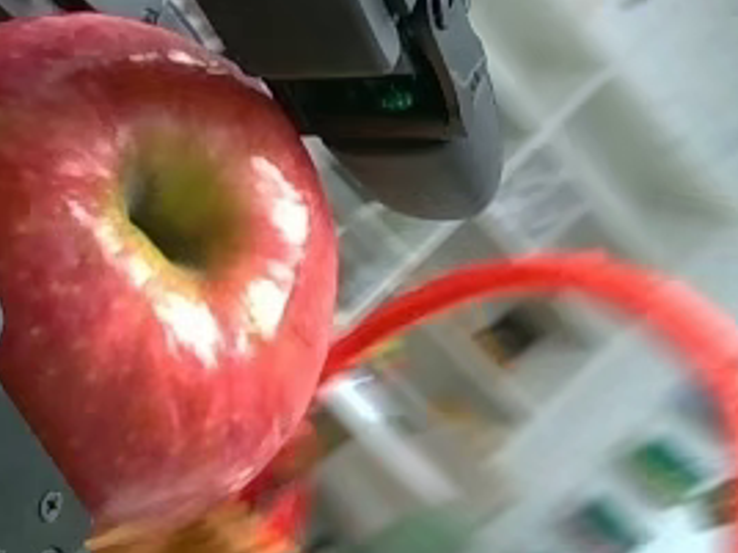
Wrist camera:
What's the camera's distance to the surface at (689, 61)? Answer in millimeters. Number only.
4047

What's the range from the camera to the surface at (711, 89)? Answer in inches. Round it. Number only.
161

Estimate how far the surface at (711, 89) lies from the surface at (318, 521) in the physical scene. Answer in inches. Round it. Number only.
85

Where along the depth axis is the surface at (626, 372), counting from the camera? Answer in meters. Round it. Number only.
4.20

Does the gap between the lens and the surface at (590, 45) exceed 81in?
yep

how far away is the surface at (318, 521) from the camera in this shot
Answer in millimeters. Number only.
3305

